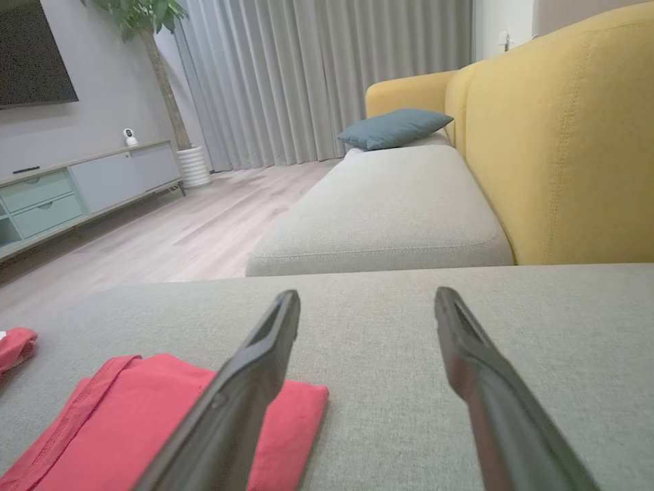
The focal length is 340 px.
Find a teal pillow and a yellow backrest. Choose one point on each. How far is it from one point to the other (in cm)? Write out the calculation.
Teal pillow: at (400, 127), depth ≈ 164.7 cm
Yellow backrest: at (621, 111), depth ≈ 43.4 cm
Offset in the image plane ≈ 52.7 cm
Depth offset = 164.7 - 43.4 = 121.3 cm
Distance = √(offset in the image plane² + depth offset²) = √(52.7² + 121.3²) = 132.3 cm
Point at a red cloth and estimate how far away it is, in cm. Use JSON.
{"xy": [94, 451], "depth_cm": 22.6}
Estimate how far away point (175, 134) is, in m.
3.228
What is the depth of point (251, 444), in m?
0.071
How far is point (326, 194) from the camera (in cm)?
97.0
